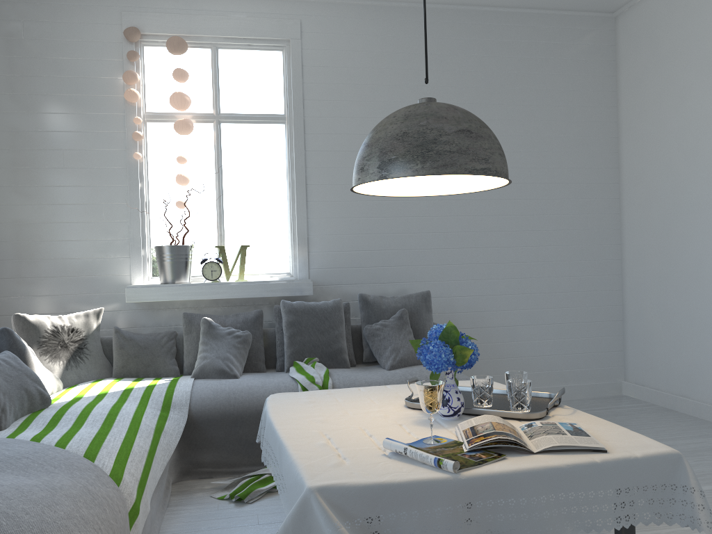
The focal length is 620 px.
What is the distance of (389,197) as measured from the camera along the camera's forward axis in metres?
5.54

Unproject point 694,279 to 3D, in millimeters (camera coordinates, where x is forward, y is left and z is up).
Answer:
(5034, -2762, -8)

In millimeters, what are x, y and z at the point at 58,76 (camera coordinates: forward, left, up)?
(5015, 2418, 1644)

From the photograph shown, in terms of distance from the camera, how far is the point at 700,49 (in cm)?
488

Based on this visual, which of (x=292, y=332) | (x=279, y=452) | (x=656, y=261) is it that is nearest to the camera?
(x=279, y=452)

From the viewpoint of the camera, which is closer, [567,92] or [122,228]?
[122,228]

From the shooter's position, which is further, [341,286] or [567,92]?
[567,92]

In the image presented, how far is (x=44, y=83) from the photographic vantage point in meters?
4.99

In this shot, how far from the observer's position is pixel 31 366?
11.9 feet

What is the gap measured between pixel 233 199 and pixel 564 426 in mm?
3912

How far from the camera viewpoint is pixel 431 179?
8.55 feet

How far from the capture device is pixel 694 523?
1.74 m

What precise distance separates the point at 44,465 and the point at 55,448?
22 cm

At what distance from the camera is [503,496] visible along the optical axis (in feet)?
5.53

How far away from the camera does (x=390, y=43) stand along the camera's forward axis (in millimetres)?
5538

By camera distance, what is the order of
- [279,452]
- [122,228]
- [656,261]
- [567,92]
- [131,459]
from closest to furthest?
[279,452], [131,459], [122,228], [656,261], [567,92]

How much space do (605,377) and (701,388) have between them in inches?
41.1

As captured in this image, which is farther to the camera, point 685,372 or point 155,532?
point 685,372

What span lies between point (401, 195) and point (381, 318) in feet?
8.22

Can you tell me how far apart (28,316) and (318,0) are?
11.5 feet

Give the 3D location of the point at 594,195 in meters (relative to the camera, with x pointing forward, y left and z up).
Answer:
(5.93, -2.29, 0.80)

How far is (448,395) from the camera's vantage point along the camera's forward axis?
7.55ft

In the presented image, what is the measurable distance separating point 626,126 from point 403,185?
4133 millimetres
